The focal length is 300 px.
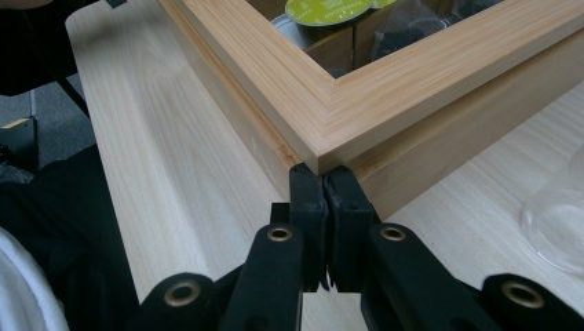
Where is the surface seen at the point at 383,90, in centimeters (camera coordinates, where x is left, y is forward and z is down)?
(-2.9, 9.3, -2.3)

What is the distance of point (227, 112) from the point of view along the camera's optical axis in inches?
8.82

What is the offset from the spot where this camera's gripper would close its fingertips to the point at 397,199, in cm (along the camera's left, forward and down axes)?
(-5.0, 5.5, 1.3)

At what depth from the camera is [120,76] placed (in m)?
0.297

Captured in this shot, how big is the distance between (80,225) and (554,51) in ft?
1.185

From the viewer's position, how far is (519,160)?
7.53 inches

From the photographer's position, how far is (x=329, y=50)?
168mm

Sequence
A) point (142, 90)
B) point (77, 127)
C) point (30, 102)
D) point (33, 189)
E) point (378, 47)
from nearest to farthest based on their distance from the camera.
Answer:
point (378, 47) < point (142, 90) < point (33, 189) < point (77, 127) < point (30, 102)

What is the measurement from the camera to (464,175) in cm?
19.1

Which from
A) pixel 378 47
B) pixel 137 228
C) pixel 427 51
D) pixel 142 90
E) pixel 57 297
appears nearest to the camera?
pixel 427 51

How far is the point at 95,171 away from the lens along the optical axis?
318 mm

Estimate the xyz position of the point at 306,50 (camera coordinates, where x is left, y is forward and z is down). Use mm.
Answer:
(-8, 161, -62)

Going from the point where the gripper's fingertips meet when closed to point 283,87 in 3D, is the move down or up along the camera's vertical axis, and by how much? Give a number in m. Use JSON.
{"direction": "up", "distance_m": 0.032}

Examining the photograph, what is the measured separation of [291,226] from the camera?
0.072m

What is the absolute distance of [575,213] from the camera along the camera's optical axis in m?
0.165

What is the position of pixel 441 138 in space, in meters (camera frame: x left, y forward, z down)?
(-0.060, 0.120, -0.011)

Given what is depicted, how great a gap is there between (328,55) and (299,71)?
77 millimetres

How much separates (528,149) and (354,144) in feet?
0.570

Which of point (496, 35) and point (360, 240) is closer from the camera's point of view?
point (360, 240)

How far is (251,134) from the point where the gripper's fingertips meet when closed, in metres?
0.073

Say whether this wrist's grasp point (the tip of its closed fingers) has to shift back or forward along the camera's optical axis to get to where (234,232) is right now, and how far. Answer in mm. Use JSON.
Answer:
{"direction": "forward", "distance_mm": 80}

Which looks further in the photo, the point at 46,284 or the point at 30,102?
the point at 30,102

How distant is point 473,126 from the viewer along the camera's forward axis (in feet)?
0.461

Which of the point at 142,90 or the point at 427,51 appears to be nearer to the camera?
the point at 427,51

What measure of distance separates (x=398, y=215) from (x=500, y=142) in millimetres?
89

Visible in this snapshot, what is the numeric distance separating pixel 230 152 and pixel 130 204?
81mm

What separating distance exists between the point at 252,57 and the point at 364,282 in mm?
86
